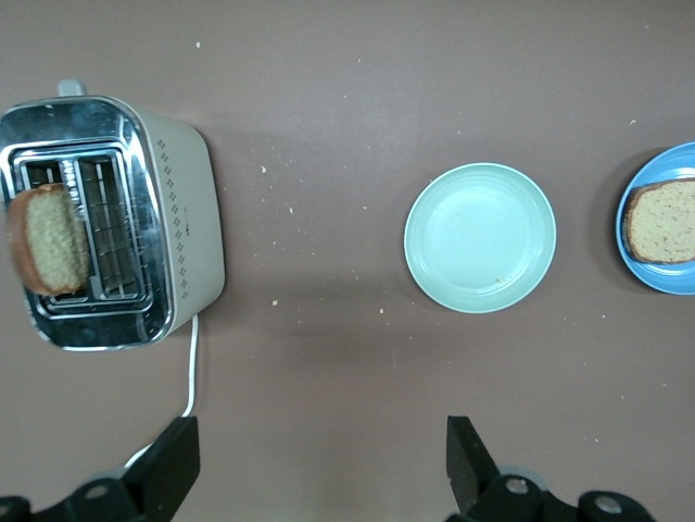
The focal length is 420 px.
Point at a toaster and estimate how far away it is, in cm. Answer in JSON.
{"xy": [131, 165], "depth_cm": 39.3}
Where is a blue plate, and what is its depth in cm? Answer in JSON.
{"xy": [479, 241], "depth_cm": 57.0}
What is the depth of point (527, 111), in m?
0.543
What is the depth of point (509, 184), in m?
0.548
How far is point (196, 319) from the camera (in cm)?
60.7
